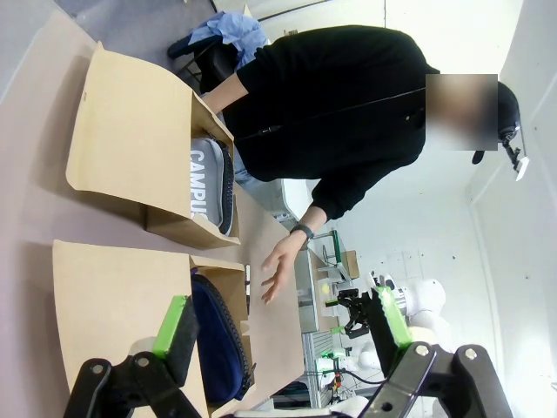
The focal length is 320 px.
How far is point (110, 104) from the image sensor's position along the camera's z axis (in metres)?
0.35

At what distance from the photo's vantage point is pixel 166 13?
80.07 inches

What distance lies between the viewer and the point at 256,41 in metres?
2.07

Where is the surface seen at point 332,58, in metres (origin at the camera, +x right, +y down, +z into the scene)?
(0.129, -0.373, 0.691)

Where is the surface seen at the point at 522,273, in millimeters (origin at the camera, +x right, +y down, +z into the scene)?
(2416, 588, 2421)

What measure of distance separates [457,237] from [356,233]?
128.9 cm

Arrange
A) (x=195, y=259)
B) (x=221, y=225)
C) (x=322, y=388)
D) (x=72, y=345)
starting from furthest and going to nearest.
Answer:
(x=322, y=388) → (x=221, y=225) → (x=195, y=259) → (x=72, y=345)

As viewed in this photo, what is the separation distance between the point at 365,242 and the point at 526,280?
1.99 meters

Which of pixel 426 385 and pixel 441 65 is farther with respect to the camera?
pixel 441 65

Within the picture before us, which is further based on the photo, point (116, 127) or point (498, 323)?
point (498, 323)

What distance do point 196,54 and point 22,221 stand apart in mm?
2202

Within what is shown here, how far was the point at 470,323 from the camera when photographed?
2897mm

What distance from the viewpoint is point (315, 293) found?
2099 mm

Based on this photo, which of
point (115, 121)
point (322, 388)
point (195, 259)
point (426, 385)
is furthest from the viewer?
point (322, 388)

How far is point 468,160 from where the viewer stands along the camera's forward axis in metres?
3.24

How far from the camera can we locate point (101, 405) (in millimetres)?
75

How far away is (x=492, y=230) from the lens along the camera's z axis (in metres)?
3.06

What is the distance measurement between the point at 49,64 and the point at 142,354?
1.318 feet

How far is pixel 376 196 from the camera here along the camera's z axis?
12.804ft

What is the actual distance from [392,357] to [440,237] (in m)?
3.91

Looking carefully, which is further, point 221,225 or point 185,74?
point 185,74

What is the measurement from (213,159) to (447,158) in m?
3.40

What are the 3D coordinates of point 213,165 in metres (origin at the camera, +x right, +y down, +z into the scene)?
(-0.125, -0.094, 0.597)
